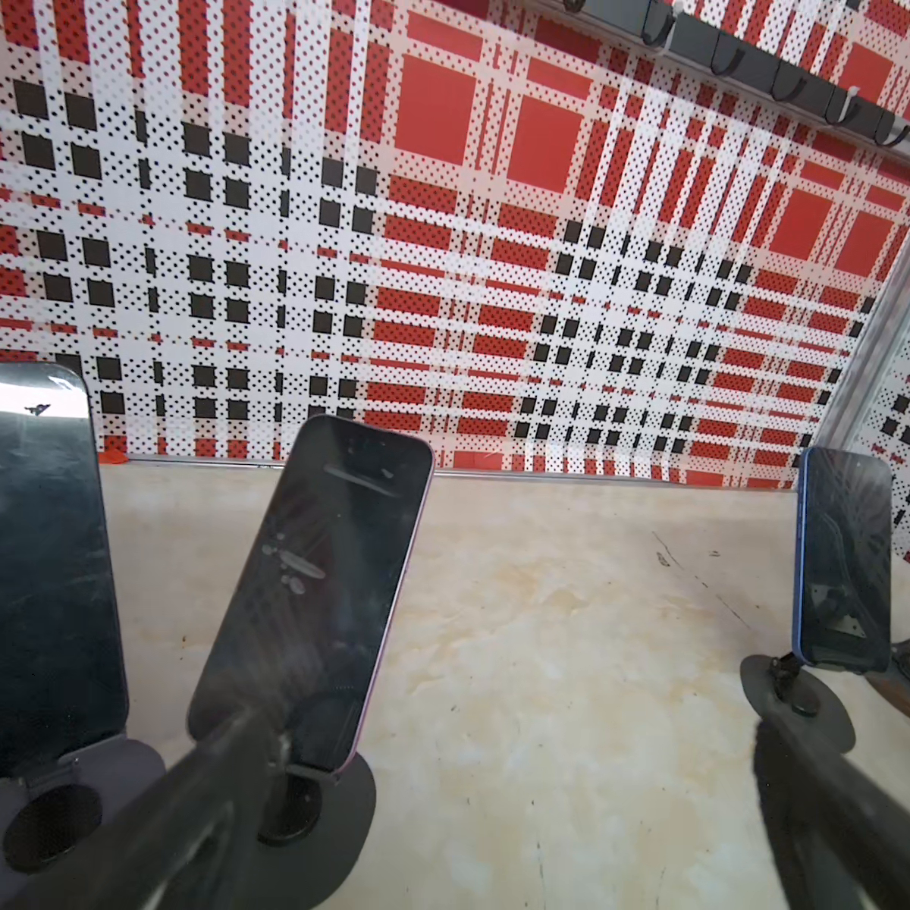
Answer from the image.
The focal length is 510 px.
Does the dark grey metal stand at [781, 690] come before or after the image centre in a left-to-right scan? after
Would pushing the blue phone at [842, 544] to the right, as seen from the camera, move it toward the black phone at [290, 665]? no
Dragging both straight at the camera, does the black phone at [290, 665] reach it after the blue phone at [842, 544]? no
Rebuilding this photo as paper cutout layers, should the black phone at [290, 665] be placed in front of the blue phone at [842, 544]? yes
If the box drawn around the blue phone at [842, 544] is expanded until it covers the black phone at [290, 665] too, which vertical edge of the box stays where it was, the left or right one? right
Seen through the back of a slide of this image, which side holds the dark grey metal stand at [781, 690], right or left? left
